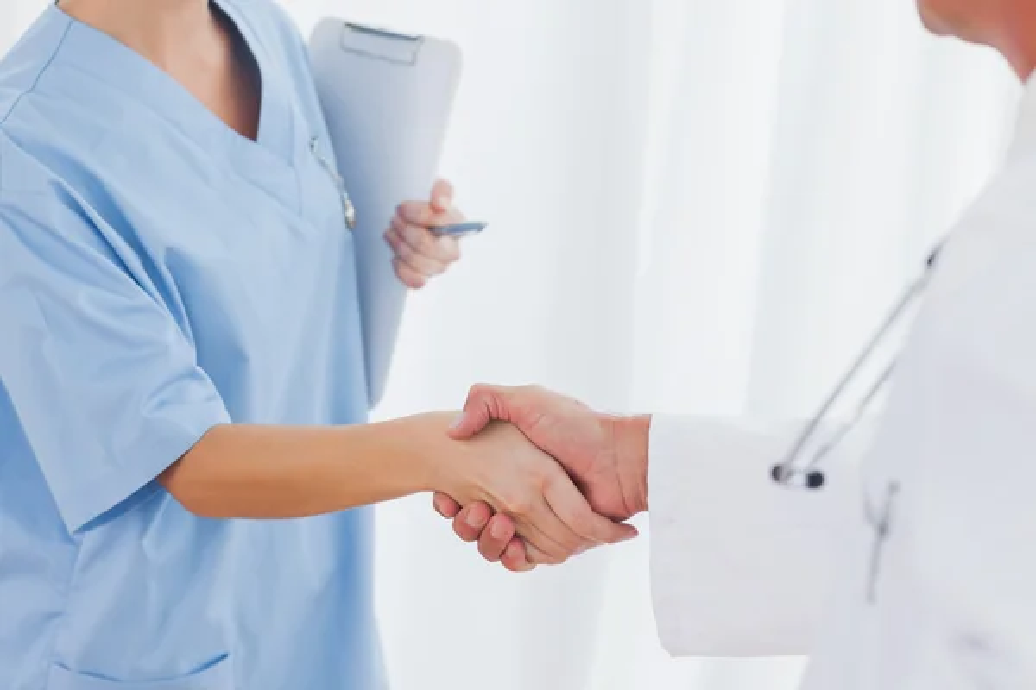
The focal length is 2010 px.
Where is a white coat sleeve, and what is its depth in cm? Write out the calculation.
Location: (739, 537)
Opposite edges: (734, 421), (746, 656)
Apparent size = √((746 - 734)² + (656 - 421)²) = 235 px
Physical size ≈ 16.8 cm
Depth = focal length · physical size / apparent size = 2010 · 16.8 / 235 = 143.7 cm
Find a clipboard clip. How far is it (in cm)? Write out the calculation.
Location: (380, 43)
Opposite edges: (342, 35), (418, 50)
Apparent size = √((418 - 342)² + (50 - 35)²) = 77 px
Physical size ≈ 6.4 cm
Depth = focal length · physical size / apparent size = 2010 · 6.4 / 77 = 167.1 cm
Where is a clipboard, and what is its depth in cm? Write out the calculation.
Location: (382, 150)
Opposite edges: (372, 406), (382, 30)
Apparent size = √((382 - 372)² + (406 - 30)²) = 376 px
Physical size ≈ 31.6 cm
Depth = focal length · physical size / apparent size = 2010 · 31.6 / 376 = 168.9 cm
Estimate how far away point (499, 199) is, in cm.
196.3
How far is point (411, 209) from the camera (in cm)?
167.5
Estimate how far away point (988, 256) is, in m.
1.04
